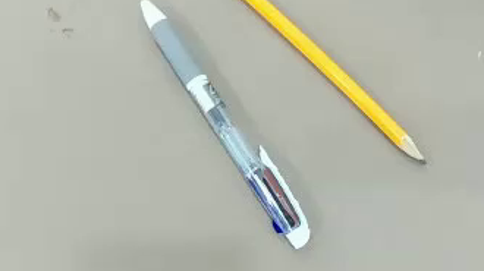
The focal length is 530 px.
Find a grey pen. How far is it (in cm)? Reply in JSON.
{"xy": [267, 185], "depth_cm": 23.9}
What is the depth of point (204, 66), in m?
0.257
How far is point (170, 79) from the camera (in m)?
0.258
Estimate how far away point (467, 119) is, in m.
0.233
